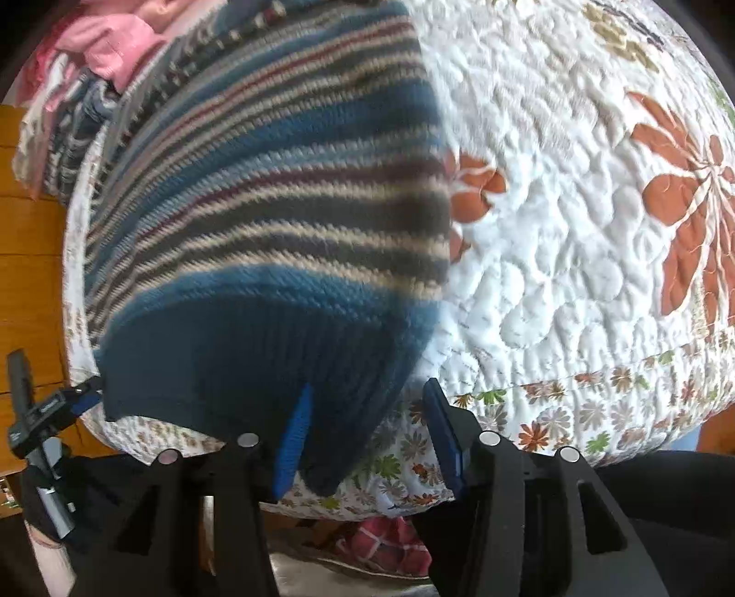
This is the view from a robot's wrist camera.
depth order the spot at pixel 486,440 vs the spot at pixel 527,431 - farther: the spot at pixel 527,431
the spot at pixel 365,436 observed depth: 4.7 in
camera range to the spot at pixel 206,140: 5.4 in
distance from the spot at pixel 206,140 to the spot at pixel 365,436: 7.9 in
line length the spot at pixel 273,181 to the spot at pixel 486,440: 5.7 in
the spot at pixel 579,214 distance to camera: 4.0 in
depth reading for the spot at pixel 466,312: 4.5 in
